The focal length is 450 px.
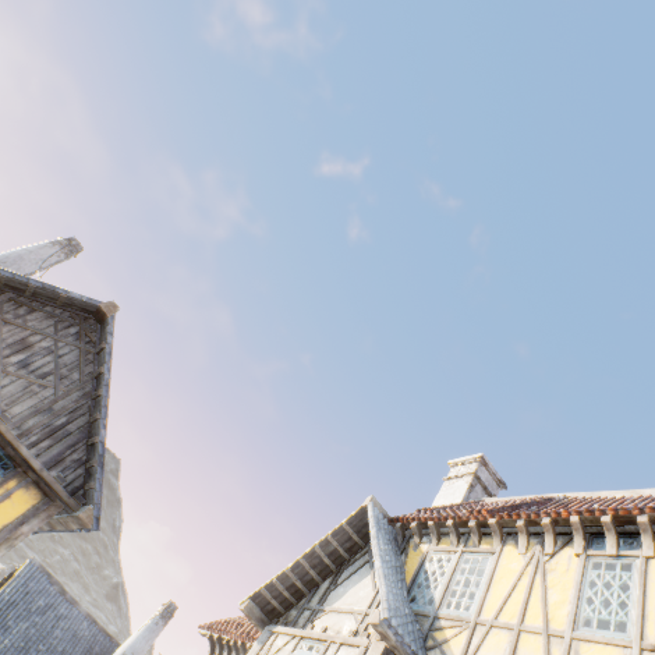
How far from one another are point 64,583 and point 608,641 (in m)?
88.9

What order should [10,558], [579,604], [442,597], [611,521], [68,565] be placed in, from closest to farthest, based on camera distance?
1. [579,604]
2. [611,521]
3. [442,597]
4. [10,558]
5. [68,565]

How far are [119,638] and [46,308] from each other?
92497mm

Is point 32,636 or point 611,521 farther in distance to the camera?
point 32,636

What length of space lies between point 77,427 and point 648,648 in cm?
1057

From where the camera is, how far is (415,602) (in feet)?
26.3

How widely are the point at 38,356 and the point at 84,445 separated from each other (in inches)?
81.5

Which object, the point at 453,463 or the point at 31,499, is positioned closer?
the point at 31,499

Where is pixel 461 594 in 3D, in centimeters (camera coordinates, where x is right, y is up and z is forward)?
(246, -488, 753)

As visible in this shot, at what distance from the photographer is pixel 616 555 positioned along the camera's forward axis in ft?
20.8

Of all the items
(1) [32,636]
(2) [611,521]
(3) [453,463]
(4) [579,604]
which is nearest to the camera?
(4) [579,604]

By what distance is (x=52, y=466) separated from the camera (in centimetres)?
916

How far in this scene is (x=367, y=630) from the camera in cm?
776

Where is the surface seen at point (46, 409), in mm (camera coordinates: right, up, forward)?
(-5658, -1737, 9454)

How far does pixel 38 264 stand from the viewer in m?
15.4

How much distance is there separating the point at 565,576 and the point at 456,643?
6.84 ft

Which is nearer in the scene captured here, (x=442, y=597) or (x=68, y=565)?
(x=442, y=597)

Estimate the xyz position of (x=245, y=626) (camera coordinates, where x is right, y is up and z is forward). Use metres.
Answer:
(-2.33, -8.80, 12.54)

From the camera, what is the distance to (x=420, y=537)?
9.50m

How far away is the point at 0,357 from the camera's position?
9298mm

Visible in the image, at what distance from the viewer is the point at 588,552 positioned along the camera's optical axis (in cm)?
670

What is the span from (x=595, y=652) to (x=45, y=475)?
9.90 m

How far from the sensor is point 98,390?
969 centimetres
